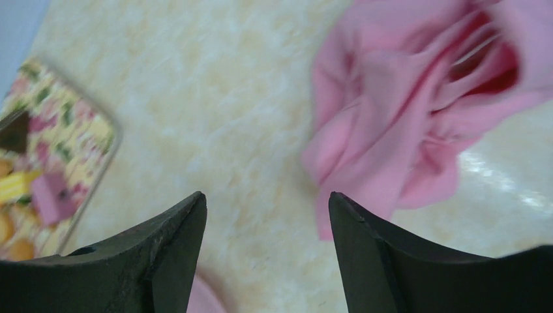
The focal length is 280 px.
[request] Check whether the distance from the camera to the spot at pixel (320, 59) exceeds 0.12 meters.
[reply] yes
[request] Give me the direct distance from the spot at pixel (204, 285) to the spot at pixel (304, 123). [meters]
[reply] approx. 0.229 meters
[request] Judging from the image, how far is the spot at pixel (250, 190) from the spot at pixel (509, 126)? [meters]
[reply] approx. 0.258 meters
[request] For this image, determine the depth of the spot at pixel (204, 285). [meters]
[reply] approx. 0.341 meters
[request] Identify the one closer to the camera: the spot at pixel (167, 91) or the spot at pixel (304, 123).
[reply] the spot at pixel (304, 123)
